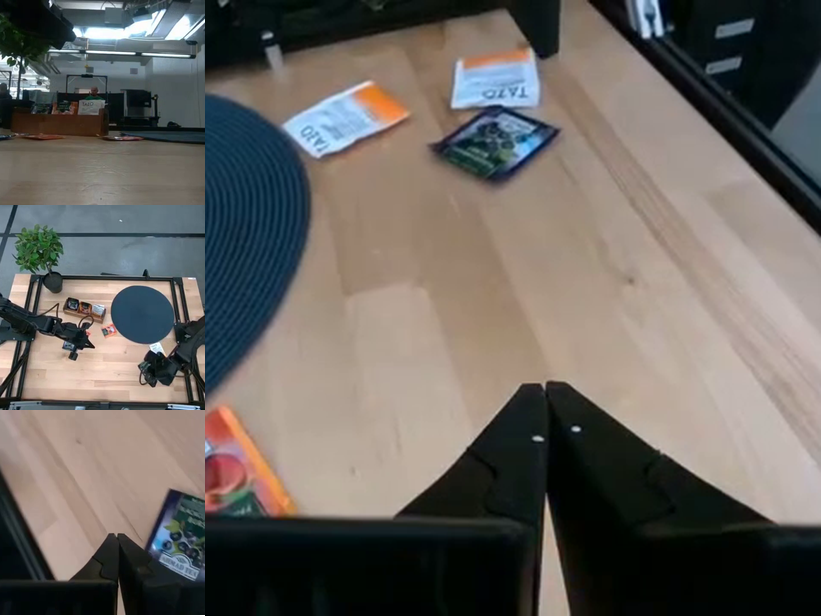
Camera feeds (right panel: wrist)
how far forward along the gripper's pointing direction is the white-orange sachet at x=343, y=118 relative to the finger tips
34.9 centimetres.
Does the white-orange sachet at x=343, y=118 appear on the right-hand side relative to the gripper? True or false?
False.
